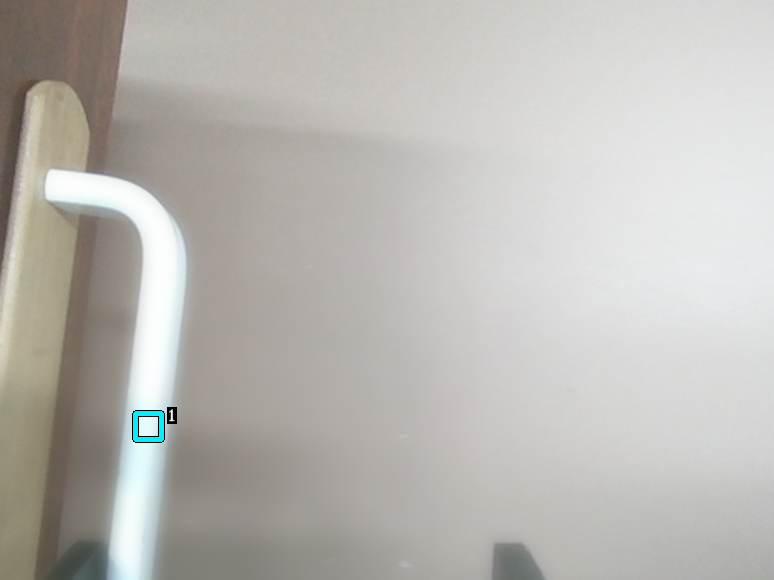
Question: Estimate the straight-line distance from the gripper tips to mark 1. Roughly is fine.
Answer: 0.06 metres

